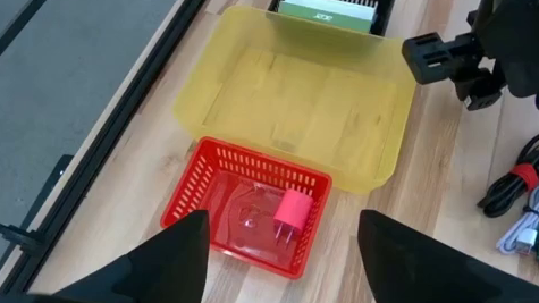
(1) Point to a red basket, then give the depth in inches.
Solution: [250, 205], 17 in
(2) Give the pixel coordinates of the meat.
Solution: not found
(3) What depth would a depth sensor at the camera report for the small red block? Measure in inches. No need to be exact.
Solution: 16
